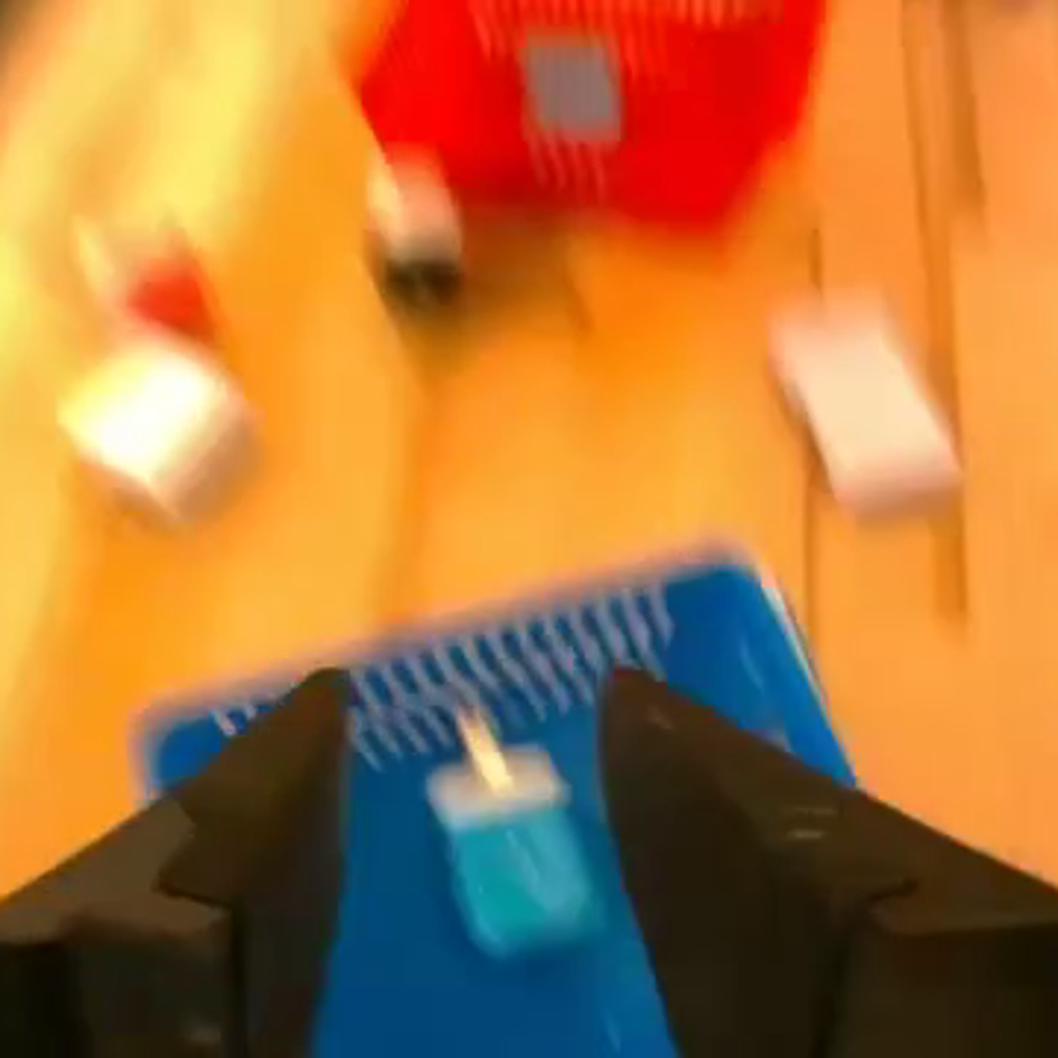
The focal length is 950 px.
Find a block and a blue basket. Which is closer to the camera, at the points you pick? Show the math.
Block: at (850, 386), depth ≈ 29.9 cm
Blue basket: at (689, 621), depth ≈ 24.2 cm
Compare the depths: 24.2 < 29.9
Closer: blue basket
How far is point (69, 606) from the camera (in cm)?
30.7
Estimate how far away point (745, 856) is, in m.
0.07
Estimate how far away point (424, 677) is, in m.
0.25
